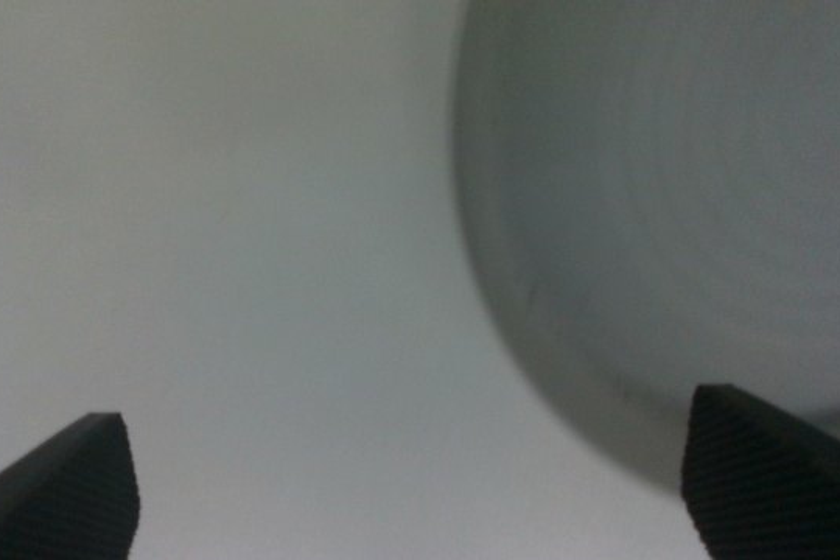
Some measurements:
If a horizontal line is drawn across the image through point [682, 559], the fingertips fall above it.
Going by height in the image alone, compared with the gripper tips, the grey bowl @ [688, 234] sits higher.
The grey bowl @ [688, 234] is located 3.6 inches from the end effector's fingertips.
